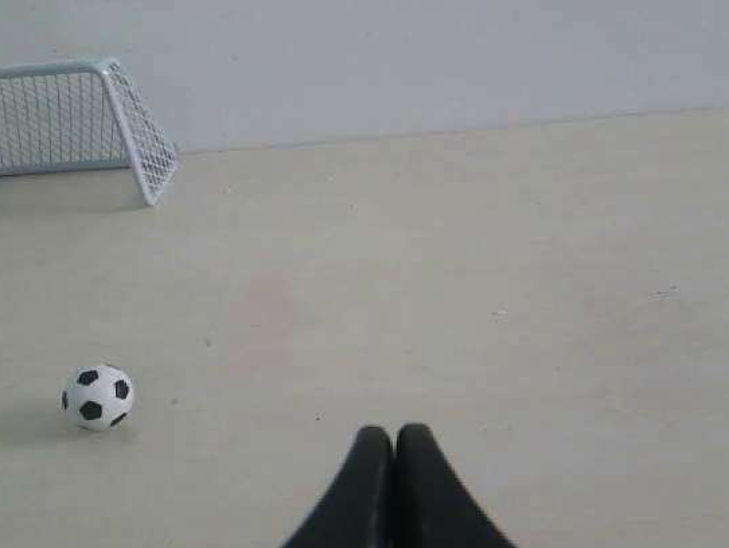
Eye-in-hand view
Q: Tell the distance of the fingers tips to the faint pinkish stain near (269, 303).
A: 350mm.
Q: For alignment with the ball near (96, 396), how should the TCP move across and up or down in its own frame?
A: Left: 157mm and down: 100mm.
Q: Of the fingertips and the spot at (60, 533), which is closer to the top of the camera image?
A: The fingertips.
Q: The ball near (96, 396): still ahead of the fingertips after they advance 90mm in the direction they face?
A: Yes.
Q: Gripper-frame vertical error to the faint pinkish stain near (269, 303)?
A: Down: 93mm.
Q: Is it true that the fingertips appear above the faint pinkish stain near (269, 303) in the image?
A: No.
